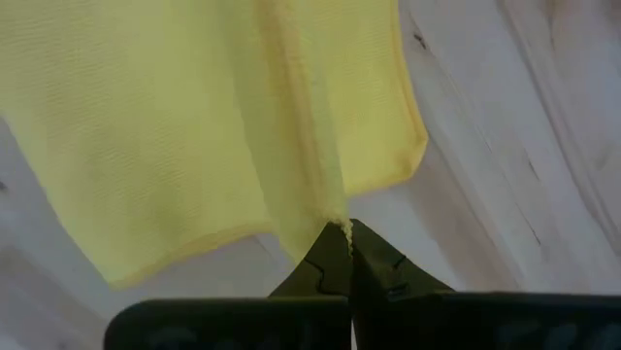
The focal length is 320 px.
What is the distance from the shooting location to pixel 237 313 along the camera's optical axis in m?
0.034

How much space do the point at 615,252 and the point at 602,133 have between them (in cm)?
10.5

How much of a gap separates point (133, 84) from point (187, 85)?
0.025 metres

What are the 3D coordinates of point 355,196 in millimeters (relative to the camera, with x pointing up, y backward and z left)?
(-13, -196, -28)

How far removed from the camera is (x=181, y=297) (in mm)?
187

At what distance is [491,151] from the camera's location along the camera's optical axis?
21.1 centimetres

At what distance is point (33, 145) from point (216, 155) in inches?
3.25

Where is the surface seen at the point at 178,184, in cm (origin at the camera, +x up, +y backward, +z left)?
(-0.4, -16.3, 6.9)

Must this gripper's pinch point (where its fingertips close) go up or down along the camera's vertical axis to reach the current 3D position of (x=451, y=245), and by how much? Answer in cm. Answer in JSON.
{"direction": "down", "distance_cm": 3.0}

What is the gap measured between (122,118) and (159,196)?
0.138 ft

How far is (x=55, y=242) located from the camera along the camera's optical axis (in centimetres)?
16.4

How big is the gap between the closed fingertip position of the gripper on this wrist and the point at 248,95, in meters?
0.088

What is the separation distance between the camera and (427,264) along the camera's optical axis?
219mm

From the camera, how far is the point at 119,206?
15.8 centimetres

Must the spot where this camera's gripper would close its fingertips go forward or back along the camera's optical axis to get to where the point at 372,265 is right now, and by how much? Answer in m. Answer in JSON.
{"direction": "back", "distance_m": 0.038}

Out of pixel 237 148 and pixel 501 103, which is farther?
pixel 501 103

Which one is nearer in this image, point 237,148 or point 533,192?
point 237,148

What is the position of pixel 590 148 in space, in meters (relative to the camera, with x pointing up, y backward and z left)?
(0.021, -0.228, -0.206)

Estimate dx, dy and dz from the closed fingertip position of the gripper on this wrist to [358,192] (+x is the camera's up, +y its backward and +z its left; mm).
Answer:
(8, -84, -19)

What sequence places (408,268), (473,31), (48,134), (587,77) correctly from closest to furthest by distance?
(408,268)
(48,134)
(473,31)
(587,77)

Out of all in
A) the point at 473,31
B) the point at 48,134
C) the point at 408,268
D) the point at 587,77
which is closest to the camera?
the point at 408,268

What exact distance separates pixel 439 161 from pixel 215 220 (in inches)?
5.63

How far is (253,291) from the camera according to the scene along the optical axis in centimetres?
19.5

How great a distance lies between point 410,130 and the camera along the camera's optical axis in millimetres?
189

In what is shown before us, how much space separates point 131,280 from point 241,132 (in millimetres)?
99

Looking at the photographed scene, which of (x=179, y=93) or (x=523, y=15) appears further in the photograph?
(x=523, y=15)

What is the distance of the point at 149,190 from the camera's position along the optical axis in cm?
16.0
